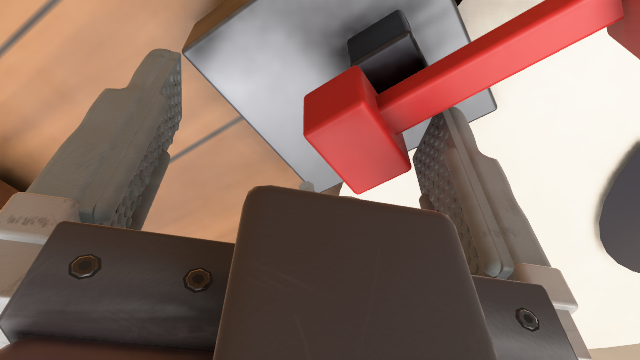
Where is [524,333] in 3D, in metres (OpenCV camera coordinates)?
(0.037, 0.028, 0.074)

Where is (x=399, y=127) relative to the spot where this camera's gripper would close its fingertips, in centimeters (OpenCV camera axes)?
(3.2, 0.9, -1.5)

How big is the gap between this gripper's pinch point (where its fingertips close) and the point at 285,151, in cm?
4.5

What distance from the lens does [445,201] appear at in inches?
5.31

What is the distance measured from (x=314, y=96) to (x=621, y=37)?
9.7 centimetres

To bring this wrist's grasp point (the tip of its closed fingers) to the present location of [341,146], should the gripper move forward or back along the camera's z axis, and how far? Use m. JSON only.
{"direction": "back", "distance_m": 0.020}

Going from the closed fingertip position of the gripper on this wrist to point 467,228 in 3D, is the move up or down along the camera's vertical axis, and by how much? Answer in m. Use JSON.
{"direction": "down", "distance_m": 0.041}

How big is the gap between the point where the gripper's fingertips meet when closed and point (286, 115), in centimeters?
2.9

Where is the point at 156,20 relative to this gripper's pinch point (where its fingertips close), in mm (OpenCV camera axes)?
(-68, -44, 24)

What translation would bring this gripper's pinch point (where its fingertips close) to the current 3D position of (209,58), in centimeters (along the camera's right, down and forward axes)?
(-4.0, -2.2, 0.7)

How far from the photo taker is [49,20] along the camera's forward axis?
0.587 feet

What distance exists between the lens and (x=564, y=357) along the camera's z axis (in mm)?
72

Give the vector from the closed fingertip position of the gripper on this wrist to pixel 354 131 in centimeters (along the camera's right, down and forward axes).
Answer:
(1.6, 1.1, -2.5)

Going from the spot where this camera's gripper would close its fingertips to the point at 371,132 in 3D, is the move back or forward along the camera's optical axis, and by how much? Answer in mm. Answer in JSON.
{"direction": "back", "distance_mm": 24}

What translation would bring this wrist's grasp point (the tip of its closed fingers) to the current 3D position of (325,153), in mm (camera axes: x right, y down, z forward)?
(6, 18, -18)

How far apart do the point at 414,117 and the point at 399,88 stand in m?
0.011

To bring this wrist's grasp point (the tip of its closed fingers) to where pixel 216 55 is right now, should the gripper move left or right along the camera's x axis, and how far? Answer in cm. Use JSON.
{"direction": "left", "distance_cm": 3.7}

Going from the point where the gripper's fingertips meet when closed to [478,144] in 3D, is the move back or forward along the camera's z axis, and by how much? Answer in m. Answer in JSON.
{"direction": "forward", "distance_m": 0.045}

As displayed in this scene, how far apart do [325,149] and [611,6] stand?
3.61 inches

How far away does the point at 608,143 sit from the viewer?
0.663ft
